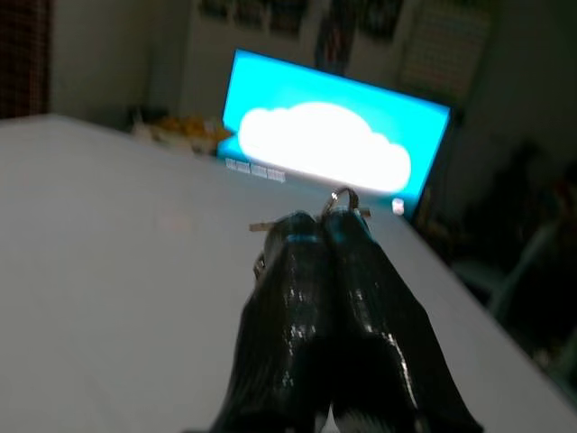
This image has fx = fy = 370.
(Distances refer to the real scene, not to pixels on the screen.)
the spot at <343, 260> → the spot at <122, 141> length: 944 mm
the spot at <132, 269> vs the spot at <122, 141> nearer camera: the spot at <132, 269>
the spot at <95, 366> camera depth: 218 mm
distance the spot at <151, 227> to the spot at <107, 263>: 94 mm
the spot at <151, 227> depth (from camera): 413 mm
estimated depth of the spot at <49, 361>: 214 mm
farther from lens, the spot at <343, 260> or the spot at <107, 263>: the spot at <107, 263>
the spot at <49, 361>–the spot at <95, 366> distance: 26 mm
